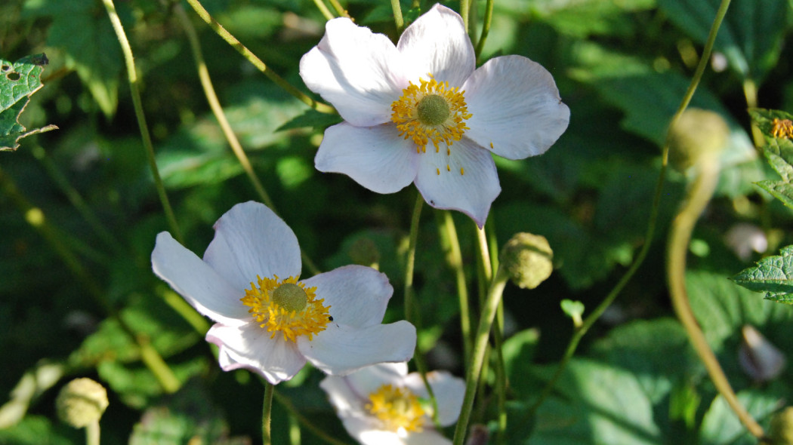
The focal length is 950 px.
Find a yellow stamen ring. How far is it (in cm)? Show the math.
Position in the image: (286, 307)
Opposite edges: (245, 291), (328, 323)
Span in the image = sqrt((328 - 245)^2 + (323 - 291)^2) = 89 px
Physical span: about 2.0 cm
Distance from the camera = focal length * physical span / span in the image = 950 * 2.0 / 89 = 21.3 cm
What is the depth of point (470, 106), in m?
0.232
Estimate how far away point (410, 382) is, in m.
0.262
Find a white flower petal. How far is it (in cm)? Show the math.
Position in the image: (359, 346)
Opposite edges: (300, 352), (415, 339)
Span in the image = sqrt((415 - 300)^2 + (352 - 339)^2) = 116 px
Physical span: about 2.6 cm
Distance from the camera = focal length * physical span / span in the image = 950 * 2.6 / 116 = 21.3 cm
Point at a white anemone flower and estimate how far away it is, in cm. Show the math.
Position in the image: (282, 302)
Opposite edges: (156, 247), (411, 356)
Span in the image = sqrt((411 - 156)^2 + (356 - 247)^2) = 277 px
Physical span: about 6.4 cm
Distance from the camera = focal length * physical span / span in the image = 950 * 6.4 / 277 = 21.9 cm
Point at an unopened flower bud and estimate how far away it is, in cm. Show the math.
Position in the image: (697, 138)
Opposite edges: (671, 162), (720, 115)
Span in the image = sqrt((720 - 671)^2 + (162 - 115)^2) = 68 px
Physical span: about 1.4 cm
Distance from the camera = focal length * physical span / span in the image = 950 * 1.4 / 68 = 19.6 cm
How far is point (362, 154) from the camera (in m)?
0.221
